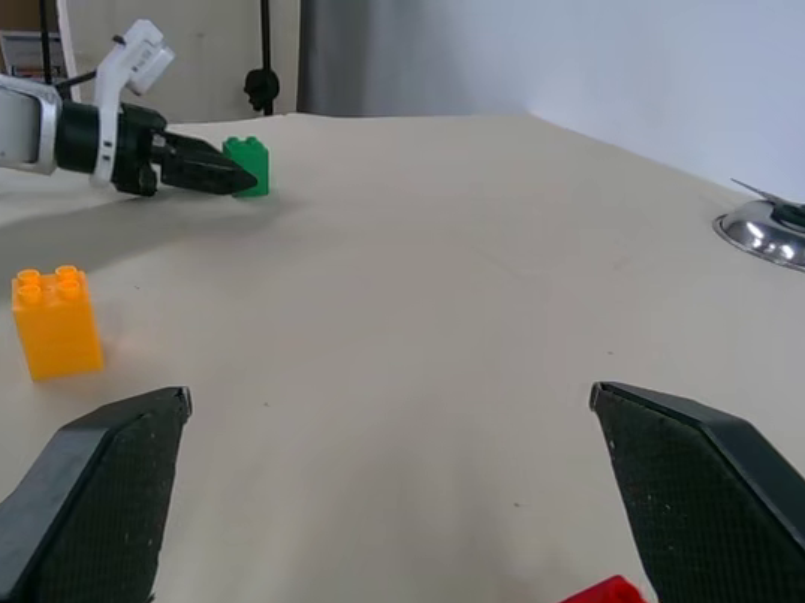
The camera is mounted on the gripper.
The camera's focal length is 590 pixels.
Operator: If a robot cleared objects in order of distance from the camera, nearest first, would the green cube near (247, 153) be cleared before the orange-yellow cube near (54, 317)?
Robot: no
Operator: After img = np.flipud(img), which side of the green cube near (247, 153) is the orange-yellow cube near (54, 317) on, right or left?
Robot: left
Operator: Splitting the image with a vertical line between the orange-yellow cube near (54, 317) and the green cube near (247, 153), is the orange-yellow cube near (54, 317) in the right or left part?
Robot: left
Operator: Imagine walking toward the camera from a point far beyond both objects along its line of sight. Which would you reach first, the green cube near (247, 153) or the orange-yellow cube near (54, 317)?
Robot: the green cube
